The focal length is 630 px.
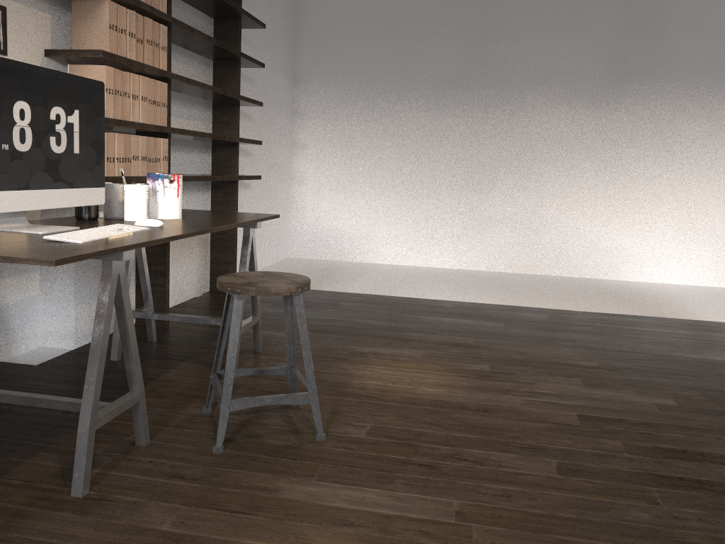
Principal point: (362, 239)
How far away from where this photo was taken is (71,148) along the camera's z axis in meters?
2.13

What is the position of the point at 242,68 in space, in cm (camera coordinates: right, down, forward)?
(-91, -130, 477)

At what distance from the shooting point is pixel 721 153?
17.8 feet

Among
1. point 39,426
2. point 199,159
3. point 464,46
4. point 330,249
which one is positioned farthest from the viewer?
point 330,249

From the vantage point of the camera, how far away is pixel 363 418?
2.27 meters

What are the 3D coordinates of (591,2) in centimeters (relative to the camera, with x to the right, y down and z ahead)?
(201, -208, 550)

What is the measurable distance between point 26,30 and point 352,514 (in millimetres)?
2231

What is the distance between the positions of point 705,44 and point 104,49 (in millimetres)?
4930

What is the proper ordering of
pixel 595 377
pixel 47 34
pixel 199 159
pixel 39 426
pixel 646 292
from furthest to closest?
pixel 646 292 → pixel 199 159 → pixel 595 377 → pixel 47 34 → pixel 39 426

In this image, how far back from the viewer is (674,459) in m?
2.06

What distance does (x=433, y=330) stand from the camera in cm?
359

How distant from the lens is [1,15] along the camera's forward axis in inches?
93.9

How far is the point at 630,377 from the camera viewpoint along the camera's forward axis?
2.87 m

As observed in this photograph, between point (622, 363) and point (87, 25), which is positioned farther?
point (622, 363)

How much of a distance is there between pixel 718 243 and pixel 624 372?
324 cm

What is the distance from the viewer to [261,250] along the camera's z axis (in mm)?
5452

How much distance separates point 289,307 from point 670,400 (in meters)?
1.63

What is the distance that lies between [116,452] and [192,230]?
0.76m

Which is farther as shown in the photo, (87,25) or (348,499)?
(87,25)

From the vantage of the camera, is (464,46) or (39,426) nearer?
(39,426)

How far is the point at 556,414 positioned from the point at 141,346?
6.33 feet

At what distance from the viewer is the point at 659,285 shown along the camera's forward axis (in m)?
5.52

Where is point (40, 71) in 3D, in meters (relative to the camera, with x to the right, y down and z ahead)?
(-1.00, -0.52, 1.95)
